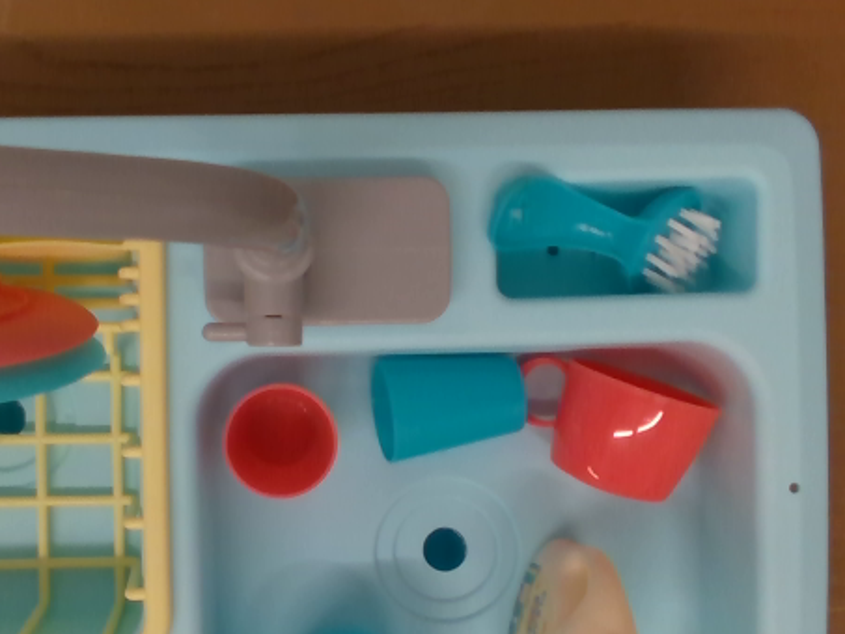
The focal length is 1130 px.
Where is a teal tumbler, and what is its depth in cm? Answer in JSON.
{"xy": [446, 407], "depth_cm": 42.6}
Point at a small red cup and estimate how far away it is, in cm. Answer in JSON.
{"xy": [280, 442], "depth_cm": 46.0}
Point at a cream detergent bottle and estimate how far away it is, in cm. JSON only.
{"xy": [575, 627], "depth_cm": 39.4}
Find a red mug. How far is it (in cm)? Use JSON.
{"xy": [635, 424], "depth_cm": 41.4}
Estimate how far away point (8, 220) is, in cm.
22.5
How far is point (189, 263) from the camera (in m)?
0.39
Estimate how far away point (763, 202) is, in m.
0.40
